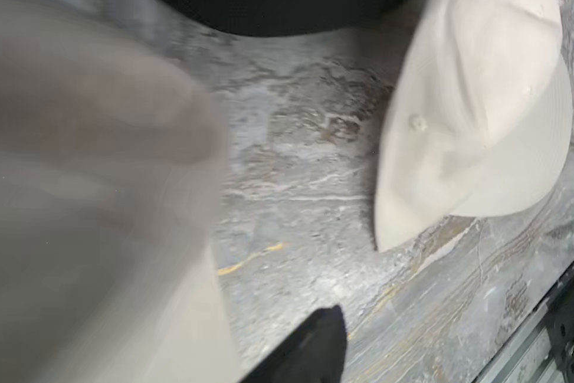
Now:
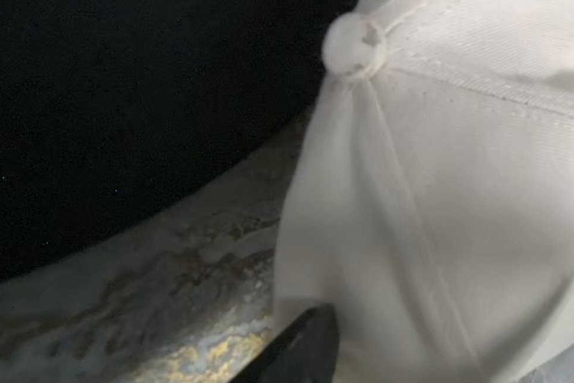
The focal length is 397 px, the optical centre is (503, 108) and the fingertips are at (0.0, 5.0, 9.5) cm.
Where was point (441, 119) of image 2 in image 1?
[482, 9]
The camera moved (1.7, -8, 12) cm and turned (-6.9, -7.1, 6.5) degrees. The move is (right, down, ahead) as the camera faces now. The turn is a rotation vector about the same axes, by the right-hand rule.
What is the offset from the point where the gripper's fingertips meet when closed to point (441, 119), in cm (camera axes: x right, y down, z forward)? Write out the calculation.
Match in image 1: (482, 9)
Lens distortion: small, but non-square pixels can throw off triangulation
Depth by eye ≈ 9.2 cm
Right of the camera = (x − centre x) × depth / focal length = (441 − 503) × 9.2 / 397 = -1.4 cm
Down from the camera = (y − centre y) × depth / focal length = (119 − 108) × 9.2 / 397 = 0.3 cm
From the fingertips = (right, down, depth) − fingertips = (-1.4, 0.3, 9.2) − (0.0, 5.0, 9.5) = (-1.4, -4.7, -0.3) cm
If I closed now, would that point be between the fingertips? no
